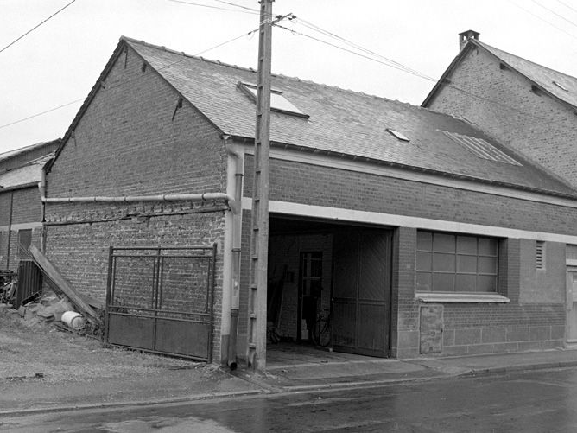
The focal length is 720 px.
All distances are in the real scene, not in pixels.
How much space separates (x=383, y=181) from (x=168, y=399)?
7885mm

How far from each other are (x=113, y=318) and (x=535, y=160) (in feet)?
49.5

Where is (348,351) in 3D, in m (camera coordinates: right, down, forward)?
(1.49, 3.34, 17.81)

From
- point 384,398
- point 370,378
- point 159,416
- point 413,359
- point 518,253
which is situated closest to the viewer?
point 159,416

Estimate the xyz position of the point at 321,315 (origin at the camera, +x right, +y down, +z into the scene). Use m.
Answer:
(0.89, 2.63, 19.20)

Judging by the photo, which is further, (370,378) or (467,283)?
(467,283)

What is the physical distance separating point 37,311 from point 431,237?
408 inches

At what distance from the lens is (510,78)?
2527 cm

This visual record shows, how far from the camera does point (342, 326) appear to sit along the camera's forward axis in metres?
18.1

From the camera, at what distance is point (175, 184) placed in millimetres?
15823

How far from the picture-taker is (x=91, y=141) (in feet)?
64.4

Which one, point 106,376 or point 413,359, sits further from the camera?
point 413,359

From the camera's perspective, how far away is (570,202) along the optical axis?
856 inches

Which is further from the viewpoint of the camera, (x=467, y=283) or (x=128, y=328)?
(x=467, y=283)

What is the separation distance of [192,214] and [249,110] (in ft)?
9.66

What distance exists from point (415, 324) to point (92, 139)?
9.89m

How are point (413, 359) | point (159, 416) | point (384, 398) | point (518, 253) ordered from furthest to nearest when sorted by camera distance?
point (518, 253), point (413, 359), point (384, 398), point (159, 416)

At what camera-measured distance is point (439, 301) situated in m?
17.8

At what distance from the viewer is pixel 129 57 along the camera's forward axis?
1837cm

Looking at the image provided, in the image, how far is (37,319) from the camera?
1835cm

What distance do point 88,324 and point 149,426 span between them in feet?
29.1

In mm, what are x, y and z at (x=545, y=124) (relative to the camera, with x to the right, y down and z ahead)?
(8485, -3024, 23760)

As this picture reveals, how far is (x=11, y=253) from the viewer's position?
25231 mm
